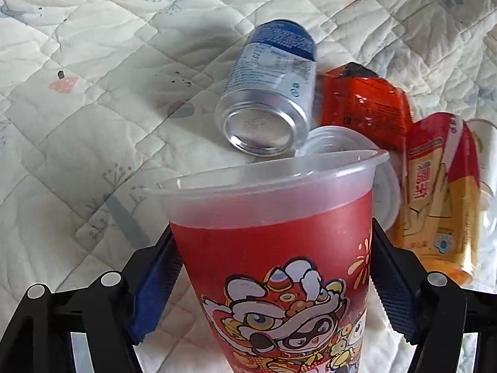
Q: How wide is the blue-white can at pixel [266, 104] from the gripper's point of view? (Unit: inches) A rough figure will do. Spell it out.
A: two inches
Q: The blue-white can at pixel [266, 104] — depth? (Unit: inches) A rough figure will do. Spell it out.
A: seven inches
Q: For the white lid at pixel [324, 139] and the red cartoon-printed plastic cup at pixel [273, 239], whose distance to the camera is larger?
A: the white lid
